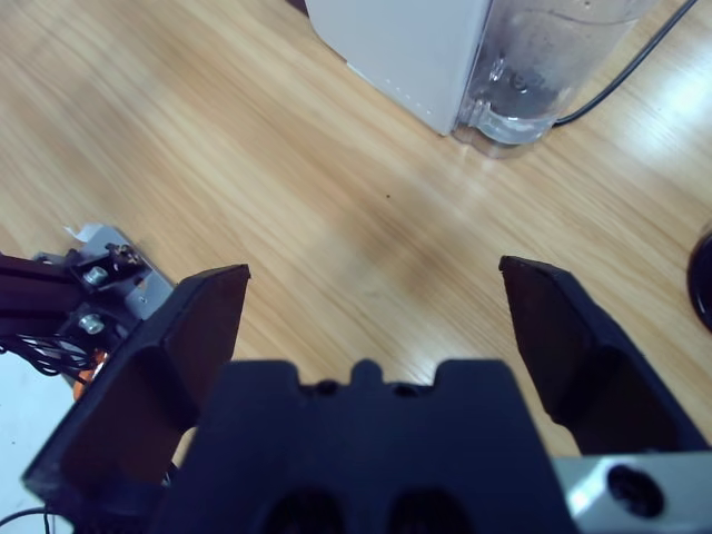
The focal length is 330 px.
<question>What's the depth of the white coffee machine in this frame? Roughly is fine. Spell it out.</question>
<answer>eight inches</answer>
